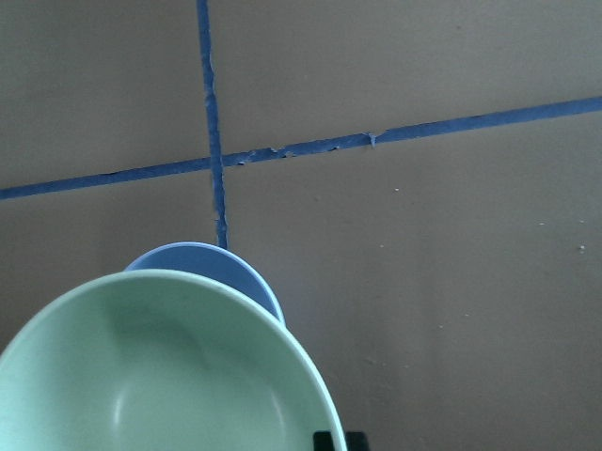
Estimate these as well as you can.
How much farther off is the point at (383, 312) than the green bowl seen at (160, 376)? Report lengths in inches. 4.9 in
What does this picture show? A pale green, rounded dish close to the camera partly covers a blue round object on a grey-brown surface marked with crossing blue lines.
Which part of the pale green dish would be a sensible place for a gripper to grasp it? Its rim
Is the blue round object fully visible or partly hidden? Partly hidden
